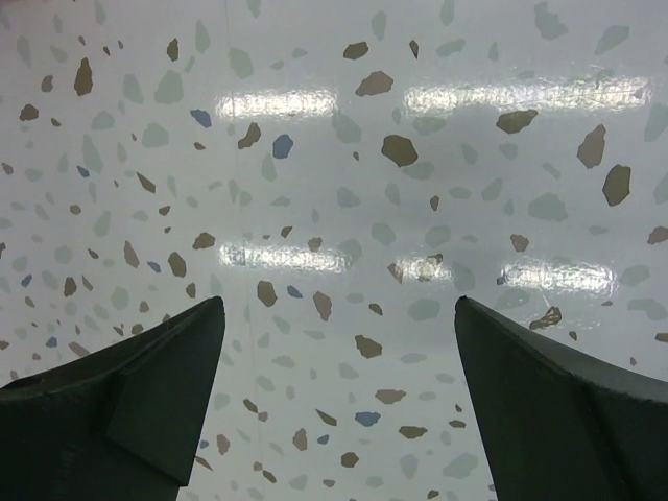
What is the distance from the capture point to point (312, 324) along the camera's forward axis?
27.9 centimetres

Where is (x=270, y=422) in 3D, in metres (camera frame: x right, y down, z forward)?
(-0.055, 0.127, 0.314)

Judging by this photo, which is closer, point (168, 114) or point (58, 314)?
point (168, 114)

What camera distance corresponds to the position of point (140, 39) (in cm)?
25.3

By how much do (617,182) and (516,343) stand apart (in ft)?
0.515

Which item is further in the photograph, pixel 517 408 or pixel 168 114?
pixel 168 114

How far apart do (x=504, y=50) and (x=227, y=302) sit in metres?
0.230

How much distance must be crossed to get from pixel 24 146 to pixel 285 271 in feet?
0.724

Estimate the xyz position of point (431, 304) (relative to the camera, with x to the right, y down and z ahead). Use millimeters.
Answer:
(55, 29, 251)

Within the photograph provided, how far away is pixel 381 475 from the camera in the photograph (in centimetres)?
30.0

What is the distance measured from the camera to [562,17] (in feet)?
0.631

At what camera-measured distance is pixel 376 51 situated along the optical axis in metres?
0.219

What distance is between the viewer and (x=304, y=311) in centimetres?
27.7

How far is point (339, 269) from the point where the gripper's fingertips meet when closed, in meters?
0.113

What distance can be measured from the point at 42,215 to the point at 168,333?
289mm

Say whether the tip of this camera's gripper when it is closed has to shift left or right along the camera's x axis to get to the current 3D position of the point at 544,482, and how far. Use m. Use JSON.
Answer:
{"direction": "right", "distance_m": 0.043}

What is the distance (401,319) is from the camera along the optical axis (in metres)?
0.260

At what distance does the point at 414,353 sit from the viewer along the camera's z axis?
264mm

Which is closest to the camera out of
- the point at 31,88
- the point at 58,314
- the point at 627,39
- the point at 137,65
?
the point at 627,39

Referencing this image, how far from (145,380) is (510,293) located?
20.4 cm

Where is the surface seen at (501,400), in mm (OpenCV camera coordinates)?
(41, 37, 106)

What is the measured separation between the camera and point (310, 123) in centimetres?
23.9

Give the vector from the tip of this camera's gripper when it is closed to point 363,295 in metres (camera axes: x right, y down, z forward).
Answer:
(0.015, 0.007, 0.113)

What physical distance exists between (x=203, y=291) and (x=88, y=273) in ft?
0.341

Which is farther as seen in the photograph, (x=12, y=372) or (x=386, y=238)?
(x=12, y=372)

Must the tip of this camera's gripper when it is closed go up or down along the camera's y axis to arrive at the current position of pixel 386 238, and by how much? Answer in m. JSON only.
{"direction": "up", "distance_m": 0.029}

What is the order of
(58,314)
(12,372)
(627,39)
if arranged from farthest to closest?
(12,372)
(58,314)
(627,39)
